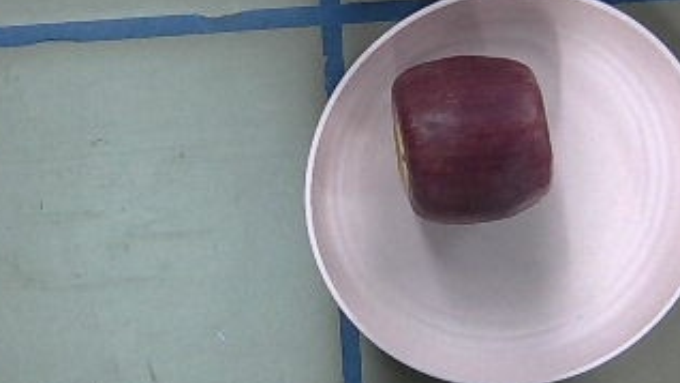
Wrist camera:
Answer true or false: the dark red apple would be the longer one if set beside the wide pink plate near column 531, row 298.
false
If the dark red apple and the wide pink plate near column 531, row 298 were each laid flat in a case, which would need the longer case, the dark red apple or the wide pink plate near column 531, row 298?
the wide pink plate
If you stood behind the camera looking the way it points, which hand would be on the side of the dark red apple: right or left?
right
If you were aiming the camera, would you swing it left or right to put the dark red apple dead centre?
right
